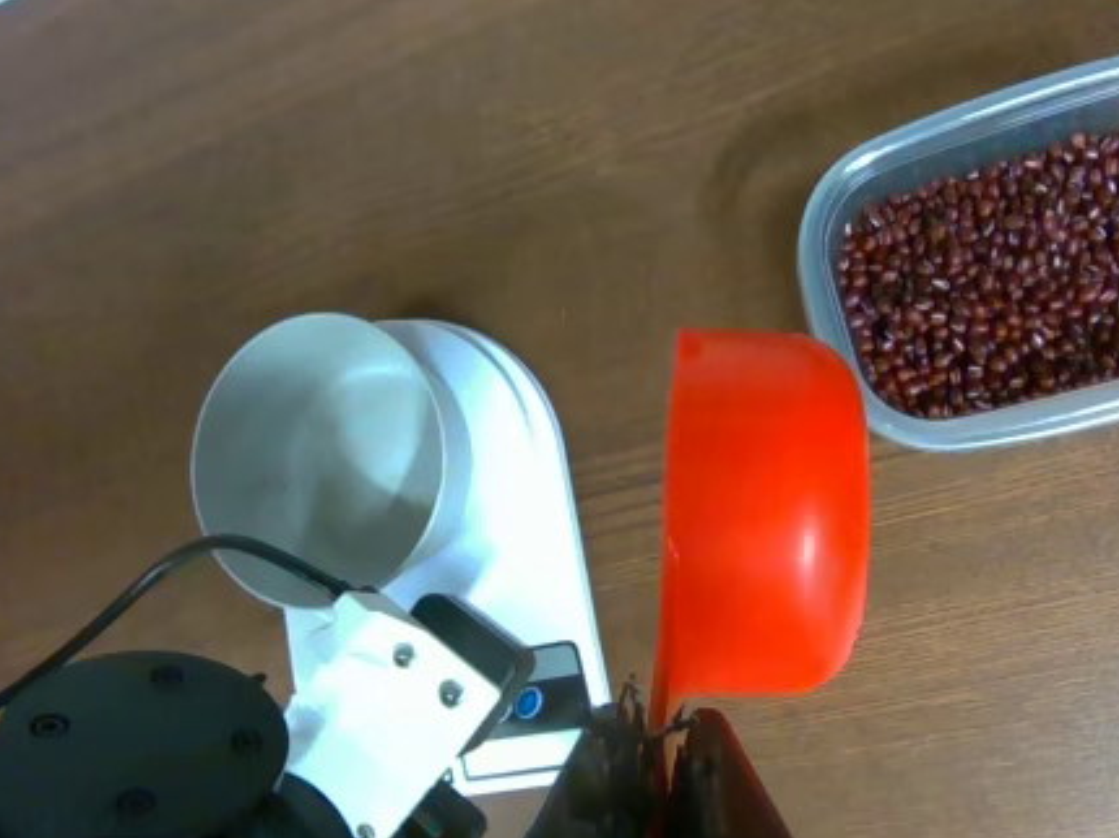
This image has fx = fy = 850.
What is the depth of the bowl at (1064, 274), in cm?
29.4
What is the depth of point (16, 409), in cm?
49.4
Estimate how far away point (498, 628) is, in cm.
28.8
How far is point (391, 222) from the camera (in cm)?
44.0
